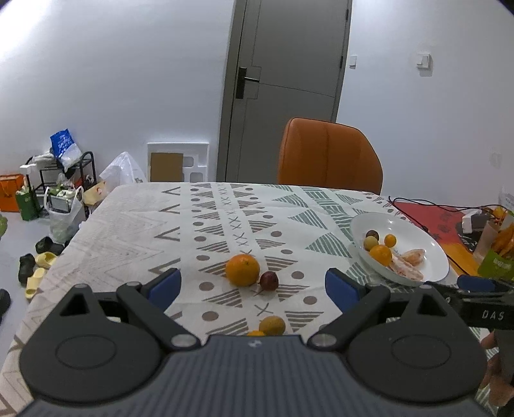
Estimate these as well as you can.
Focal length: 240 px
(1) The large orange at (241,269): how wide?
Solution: About 42 mm
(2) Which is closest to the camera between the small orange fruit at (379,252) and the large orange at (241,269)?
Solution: The large orange
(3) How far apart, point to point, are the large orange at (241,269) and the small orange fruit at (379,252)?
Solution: About 209 mm
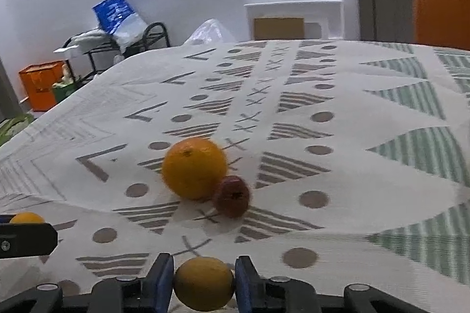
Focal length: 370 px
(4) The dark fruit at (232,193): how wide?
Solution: About 21 mm
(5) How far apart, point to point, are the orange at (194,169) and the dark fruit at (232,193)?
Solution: About 29 mm
